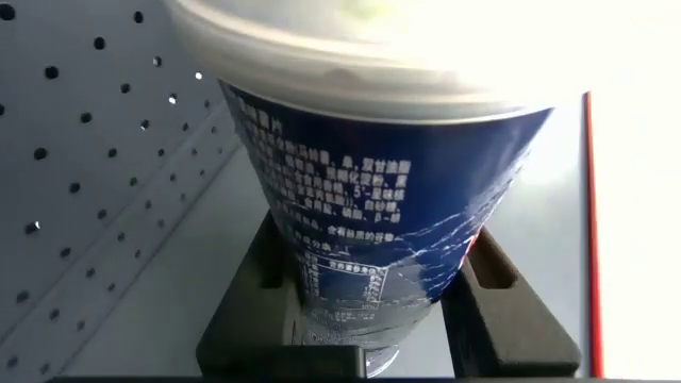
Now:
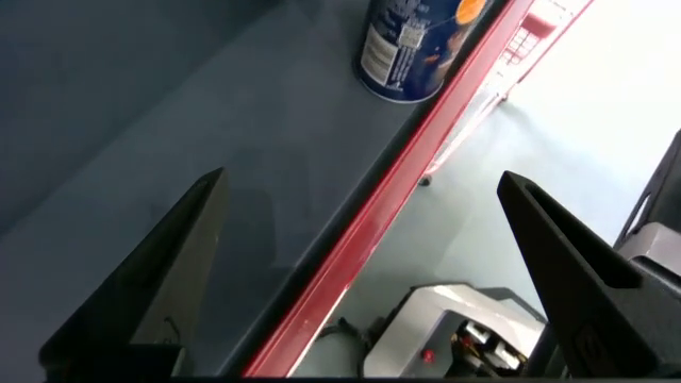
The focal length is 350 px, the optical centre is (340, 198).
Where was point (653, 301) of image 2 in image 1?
on the gripper
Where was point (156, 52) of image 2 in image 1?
out of view
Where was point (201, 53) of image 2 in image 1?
out of view
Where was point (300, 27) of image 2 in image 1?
out of view
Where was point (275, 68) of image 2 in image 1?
out of view
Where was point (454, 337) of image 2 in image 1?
out of view
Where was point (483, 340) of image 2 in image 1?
out of view
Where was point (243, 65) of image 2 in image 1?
out of view
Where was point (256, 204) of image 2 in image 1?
out of view
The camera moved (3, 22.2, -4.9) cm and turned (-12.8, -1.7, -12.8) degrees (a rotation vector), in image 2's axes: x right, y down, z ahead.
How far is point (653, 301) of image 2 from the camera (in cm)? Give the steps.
In image 1: it moves with the camera, so can't triangulate
Estimated depth ≈ 7.6 cm
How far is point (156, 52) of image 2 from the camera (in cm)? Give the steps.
In image 1: out of view, so can't triangulate
Estimated depth ≈ 23.9 cm
